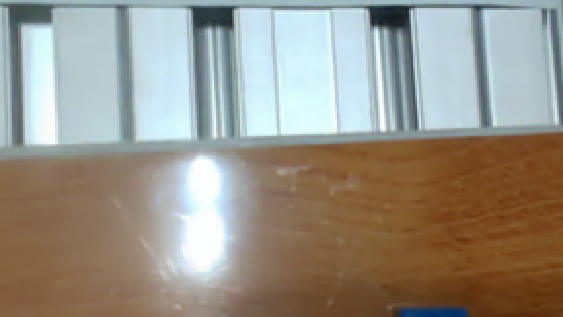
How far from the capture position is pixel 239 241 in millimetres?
225

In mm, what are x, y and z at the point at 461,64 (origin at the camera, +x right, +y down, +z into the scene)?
(46, -24, 237)

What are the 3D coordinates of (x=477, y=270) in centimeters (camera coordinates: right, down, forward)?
(4.8, 2.8, 22.7)

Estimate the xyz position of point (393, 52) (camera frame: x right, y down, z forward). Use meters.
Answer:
(0.029, -0.027, 0.240)

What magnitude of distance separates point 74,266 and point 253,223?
4.4 cm

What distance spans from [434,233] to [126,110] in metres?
0.082

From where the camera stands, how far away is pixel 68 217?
0.734 ft

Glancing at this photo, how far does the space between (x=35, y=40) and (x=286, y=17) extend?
0.209 ft

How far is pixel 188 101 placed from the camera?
0.762 ft

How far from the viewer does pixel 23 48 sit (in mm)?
236

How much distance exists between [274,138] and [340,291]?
4.1cm

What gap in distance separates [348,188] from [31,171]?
0.077m

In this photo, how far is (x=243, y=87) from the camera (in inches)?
9.19

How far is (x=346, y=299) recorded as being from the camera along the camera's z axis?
224 mm

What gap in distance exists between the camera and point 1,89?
0.230m

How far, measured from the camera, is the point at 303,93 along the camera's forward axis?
9.21 inches

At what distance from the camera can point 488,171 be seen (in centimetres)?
23.1

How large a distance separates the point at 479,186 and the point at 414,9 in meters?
0.048
